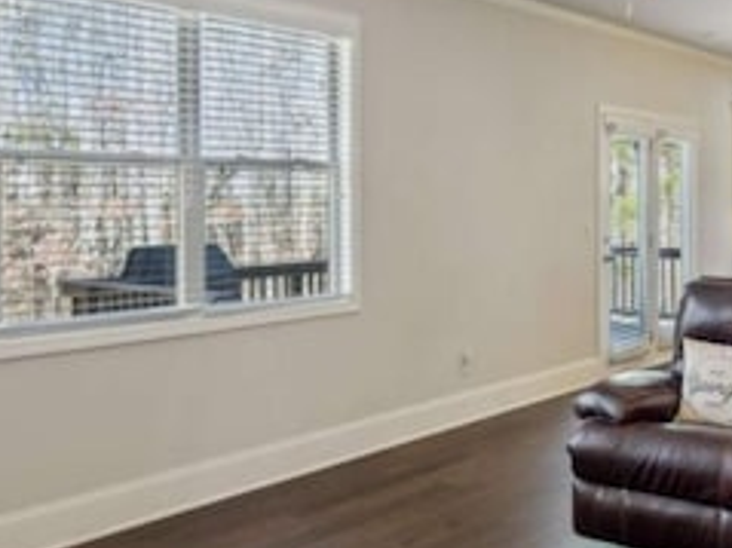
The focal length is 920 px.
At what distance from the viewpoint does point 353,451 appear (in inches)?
204

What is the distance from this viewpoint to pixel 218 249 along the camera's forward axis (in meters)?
4.69

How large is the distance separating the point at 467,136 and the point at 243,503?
2.52 metres

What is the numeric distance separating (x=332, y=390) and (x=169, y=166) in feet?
4.81

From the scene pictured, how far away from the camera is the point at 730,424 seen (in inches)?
134

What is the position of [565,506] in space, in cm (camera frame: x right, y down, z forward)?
(92, 106, 418)

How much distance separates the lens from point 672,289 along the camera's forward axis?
7818mm

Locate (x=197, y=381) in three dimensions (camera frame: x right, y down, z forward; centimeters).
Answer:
(-74, 49, 458)

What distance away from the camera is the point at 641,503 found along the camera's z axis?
3361mm

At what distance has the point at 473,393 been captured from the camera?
19.2 feet

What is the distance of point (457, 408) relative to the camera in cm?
575

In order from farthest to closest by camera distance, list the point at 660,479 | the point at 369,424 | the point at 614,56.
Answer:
the point at 614,56
the point at 369,424
the point at 660,479

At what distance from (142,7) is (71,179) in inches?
32.4

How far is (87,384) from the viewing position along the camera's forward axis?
423cm

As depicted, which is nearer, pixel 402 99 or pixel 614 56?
pixel 402 99

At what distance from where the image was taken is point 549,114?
20.5ft

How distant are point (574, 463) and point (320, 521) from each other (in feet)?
4.00

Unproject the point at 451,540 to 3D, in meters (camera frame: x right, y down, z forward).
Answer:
(0.37, 1.09, 3.89)

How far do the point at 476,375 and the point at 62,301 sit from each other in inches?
103

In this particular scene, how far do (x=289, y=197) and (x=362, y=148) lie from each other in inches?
20.2

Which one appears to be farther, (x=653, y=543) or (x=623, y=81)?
(x=623, y=81)

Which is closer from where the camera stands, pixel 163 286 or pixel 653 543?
pixel 653 543

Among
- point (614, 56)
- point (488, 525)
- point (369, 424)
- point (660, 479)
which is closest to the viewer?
point (660, 479)
